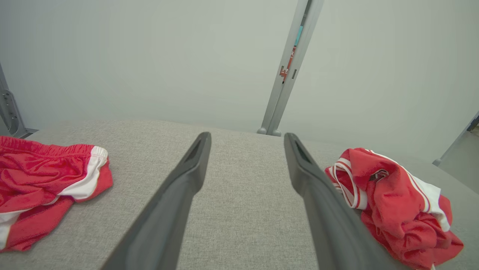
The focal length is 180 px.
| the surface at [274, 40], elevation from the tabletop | 196 millimeters |
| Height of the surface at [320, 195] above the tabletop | 165 millimeters |
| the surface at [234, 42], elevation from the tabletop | 167 millimeters |
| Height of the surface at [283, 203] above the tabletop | 0 millimeters |
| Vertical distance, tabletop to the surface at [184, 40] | 144 millimeters |
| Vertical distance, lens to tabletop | 214 millimeters |
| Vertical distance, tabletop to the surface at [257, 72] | 83 millimeters |
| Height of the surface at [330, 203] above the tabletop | 165 millimeters |
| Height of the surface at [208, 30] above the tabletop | 185 millimeters |
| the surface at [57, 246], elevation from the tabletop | 0 millimeters |
